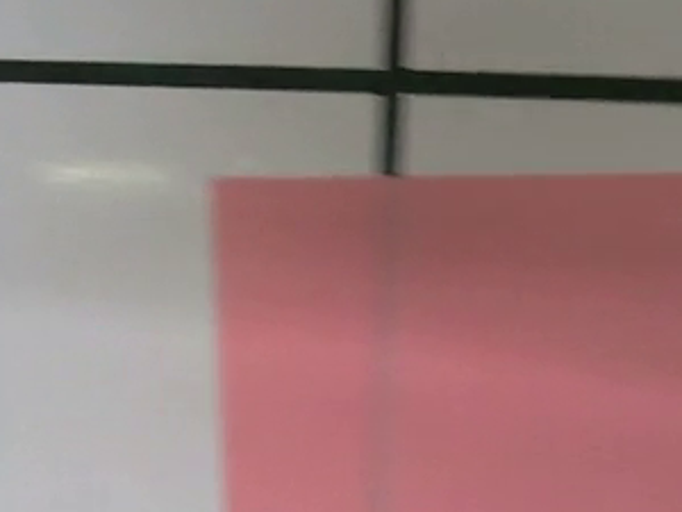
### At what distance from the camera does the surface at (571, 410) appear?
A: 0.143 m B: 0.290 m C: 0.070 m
A

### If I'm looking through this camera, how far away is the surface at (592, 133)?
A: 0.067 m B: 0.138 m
B

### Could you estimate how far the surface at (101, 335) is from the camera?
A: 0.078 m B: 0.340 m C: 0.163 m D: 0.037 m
C

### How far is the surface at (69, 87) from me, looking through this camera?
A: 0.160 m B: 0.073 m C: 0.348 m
A

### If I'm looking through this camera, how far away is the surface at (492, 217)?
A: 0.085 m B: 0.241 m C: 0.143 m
C

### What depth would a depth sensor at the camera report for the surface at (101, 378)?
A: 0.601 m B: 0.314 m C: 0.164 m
C

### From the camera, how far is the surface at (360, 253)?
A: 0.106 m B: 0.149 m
B

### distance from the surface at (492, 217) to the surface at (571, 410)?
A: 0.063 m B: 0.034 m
B

